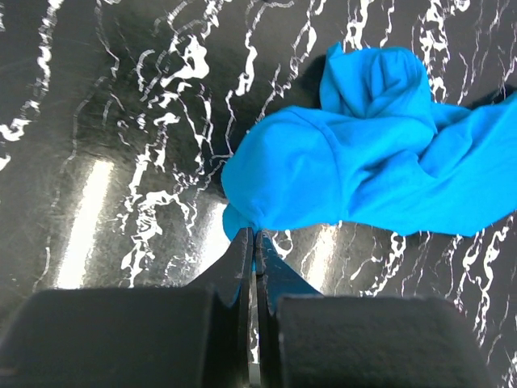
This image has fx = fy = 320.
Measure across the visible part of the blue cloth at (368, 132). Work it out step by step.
Actual size ~ 18.9 cm
Edges: (367, 49), (370, 225)
Apparent size = sqrt((370 - 367)**2 + (225 - 49)**2) = 176 px
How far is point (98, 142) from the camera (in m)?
0.29
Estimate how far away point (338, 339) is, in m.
0.03
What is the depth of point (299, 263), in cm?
36.0
